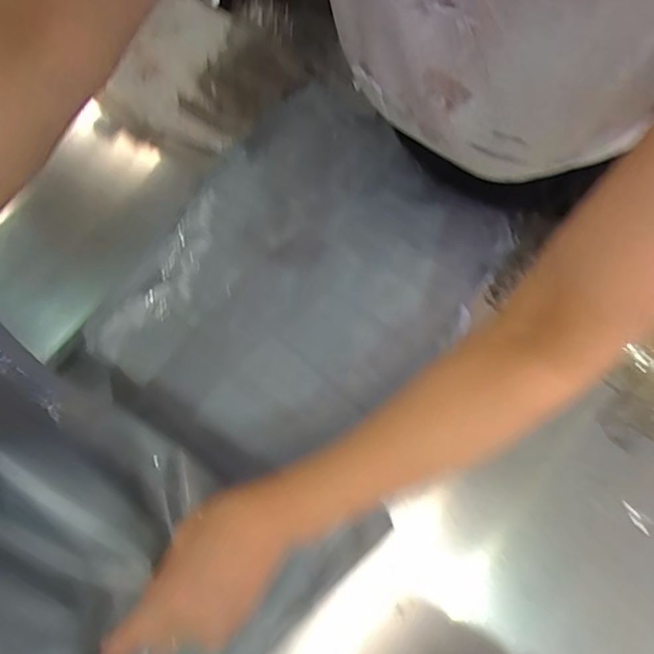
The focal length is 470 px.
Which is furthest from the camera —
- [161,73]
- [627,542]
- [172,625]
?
[161,73]

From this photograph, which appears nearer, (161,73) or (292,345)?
(292,345)

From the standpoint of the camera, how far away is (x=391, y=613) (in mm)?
506

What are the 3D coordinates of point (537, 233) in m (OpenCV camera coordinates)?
(0.248, -0.111, 0.555)

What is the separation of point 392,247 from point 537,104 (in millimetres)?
277

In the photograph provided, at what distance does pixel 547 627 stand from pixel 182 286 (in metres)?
0.52

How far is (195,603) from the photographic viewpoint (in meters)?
0.29

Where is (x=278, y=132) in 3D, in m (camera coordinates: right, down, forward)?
(-0.061, -0.248, 0.601)

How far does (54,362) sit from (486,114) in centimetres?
48.9

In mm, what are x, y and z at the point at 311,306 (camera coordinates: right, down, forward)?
(-17, -22, 512)

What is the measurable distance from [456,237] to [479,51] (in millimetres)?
290

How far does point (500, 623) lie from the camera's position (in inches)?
19.30

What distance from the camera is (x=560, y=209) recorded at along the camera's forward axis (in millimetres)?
503

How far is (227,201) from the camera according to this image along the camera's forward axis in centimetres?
55.3

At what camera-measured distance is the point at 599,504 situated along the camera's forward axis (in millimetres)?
495

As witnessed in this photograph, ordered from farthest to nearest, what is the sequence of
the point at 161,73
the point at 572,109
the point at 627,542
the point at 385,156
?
the point at 161,73 > the point at 385,156 > the point at 627,542 > the point at 572,109

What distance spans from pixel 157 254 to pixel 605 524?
1.860 feet

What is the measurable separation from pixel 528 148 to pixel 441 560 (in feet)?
1.40

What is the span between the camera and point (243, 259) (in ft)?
1.75

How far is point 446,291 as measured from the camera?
53.4 centimetres

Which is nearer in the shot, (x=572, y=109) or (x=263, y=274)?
(x=572, y=109)

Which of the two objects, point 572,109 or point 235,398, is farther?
point 235,398

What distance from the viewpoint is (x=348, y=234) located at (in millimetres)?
533
